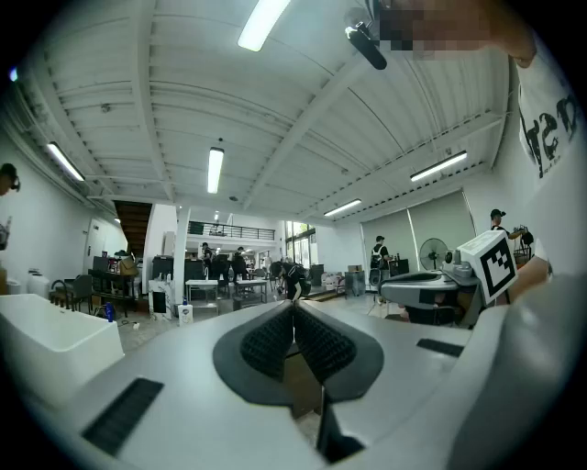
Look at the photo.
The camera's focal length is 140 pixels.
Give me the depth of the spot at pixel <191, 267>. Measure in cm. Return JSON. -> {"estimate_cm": 319.7}
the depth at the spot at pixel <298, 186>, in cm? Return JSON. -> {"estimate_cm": 333.7}
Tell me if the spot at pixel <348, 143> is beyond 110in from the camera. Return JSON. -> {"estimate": false}
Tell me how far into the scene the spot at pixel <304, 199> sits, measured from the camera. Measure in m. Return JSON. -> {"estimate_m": 4.034}
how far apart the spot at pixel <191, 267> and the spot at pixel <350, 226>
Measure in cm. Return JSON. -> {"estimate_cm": 559.0}
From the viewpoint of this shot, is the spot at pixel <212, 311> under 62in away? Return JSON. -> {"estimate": false}
